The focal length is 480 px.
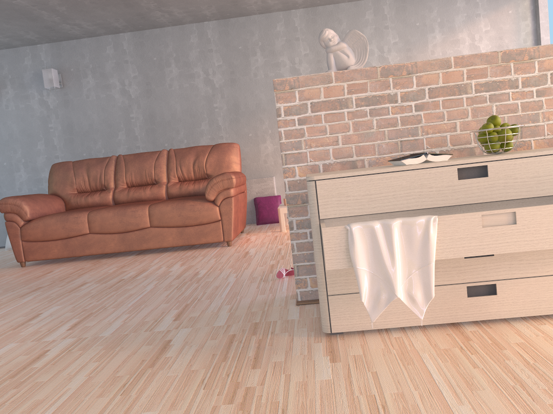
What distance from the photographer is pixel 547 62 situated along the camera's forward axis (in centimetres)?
209

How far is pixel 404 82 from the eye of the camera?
214 centimetres

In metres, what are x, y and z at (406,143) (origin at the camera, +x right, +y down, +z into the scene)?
(0.59, -0.29, 2.16)

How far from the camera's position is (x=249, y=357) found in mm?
1702

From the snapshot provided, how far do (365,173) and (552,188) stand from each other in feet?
2.16

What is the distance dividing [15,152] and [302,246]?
17.1ft

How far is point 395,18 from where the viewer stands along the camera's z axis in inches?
221

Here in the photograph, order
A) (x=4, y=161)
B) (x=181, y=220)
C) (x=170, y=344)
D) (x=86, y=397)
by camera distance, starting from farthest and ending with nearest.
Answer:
(x=4, y=161) → (x=181, y=220) → (x=170, y=344) → (x=86, y=397)

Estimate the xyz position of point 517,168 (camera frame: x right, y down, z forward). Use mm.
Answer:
(852, -137, 1697)

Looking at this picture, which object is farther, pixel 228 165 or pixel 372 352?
pixel 228 165

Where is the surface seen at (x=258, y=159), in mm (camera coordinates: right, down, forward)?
(-215, -585, 5862)

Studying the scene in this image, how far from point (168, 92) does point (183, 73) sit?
0.31 metres

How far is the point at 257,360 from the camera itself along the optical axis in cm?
167

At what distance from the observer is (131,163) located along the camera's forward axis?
4.95m

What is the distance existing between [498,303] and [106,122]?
17.4 ft

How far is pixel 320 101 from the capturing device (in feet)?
7.11

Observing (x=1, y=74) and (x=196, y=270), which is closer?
(x=196, y=270)

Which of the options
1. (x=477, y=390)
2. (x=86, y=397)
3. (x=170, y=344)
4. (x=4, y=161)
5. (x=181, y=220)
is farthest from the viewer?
(x=4, y=161)

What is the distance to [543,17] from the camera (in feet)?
17.8

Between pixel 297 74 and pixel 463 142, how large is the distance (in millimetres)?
3866

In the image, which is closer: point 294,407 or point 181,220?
point 294,407

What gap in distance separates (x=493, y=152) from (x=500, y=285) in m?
0.53

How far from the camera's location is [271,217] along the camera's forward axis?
5.54 metres
